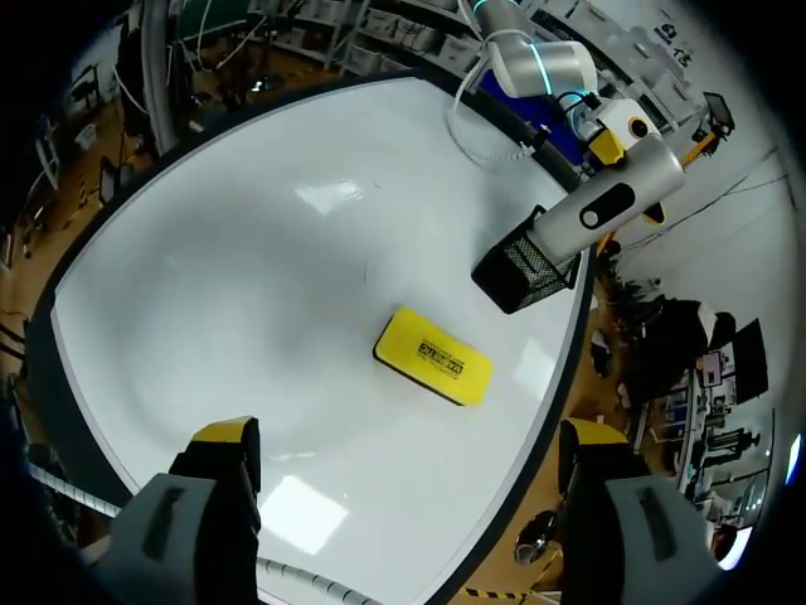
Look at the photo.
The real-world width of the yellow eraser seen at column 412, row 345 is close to 2.0 in.
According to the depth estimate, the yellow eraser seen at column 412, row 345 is 8.7 in from the camera.
